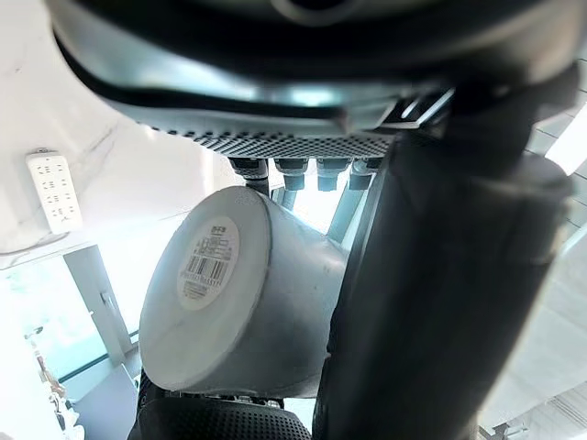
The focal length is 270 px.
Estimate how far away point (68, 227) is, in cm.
72.2
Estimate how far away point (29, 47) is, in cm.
49.5
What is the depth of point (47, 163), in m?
0.608
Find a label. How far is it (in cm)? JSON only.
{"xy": [208, 263], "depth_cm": 9.4}
